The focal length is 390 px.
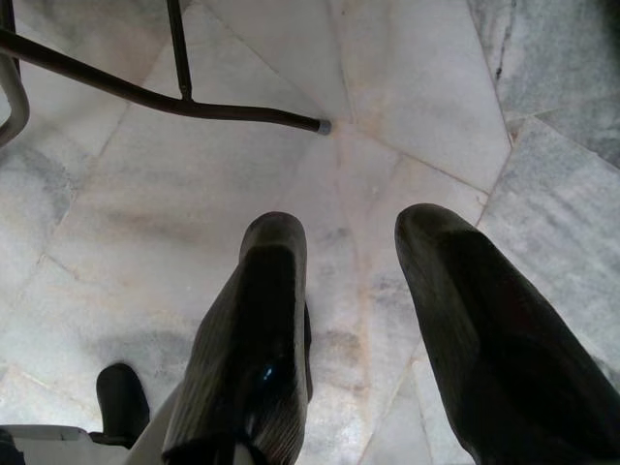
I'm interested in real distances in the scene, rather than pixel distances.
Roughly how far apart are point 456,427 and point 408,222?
4.3 cm

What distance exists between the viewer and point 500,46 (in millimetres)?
670

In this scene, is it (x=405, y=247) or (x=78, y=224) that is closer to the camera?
(x=405, y=247)

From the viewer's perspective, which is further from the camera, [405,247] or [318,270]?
[318,270]

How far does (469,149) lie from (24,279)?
2.538ft

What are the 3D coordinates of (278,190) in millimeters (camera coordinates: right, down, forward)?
(-55, -62, 652)

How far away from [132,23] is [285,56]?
279 millimetres

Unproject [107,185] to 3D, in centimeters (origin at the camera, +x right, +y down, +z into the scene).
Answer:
(-34.7, -7.1, 66.3)

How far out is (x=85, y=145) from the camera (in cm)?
67.1

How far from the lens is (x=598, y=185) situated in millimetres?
640

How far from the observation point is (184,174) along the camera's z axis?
25.94 inches

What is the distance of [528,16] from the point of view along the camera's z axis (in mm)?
676

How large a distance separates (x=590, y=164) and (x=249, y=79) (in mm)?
586

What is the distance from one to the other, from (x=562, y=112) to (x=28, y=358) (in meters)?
0.973

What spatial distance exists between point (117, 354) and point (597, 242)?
2.625 feet

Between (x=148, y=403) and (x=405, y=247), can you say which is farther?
(x=148, y=403)

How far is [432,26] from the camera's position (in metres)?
0.676

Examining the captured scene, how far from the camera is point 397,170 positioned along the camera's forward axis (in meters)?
0.649

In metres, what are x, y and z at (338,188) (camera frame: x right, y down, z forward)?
(0.045, -0.065, 0.649)

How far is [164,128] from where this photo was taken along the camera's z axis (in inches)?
26.32

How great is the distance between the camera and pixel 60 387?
0.634 meters
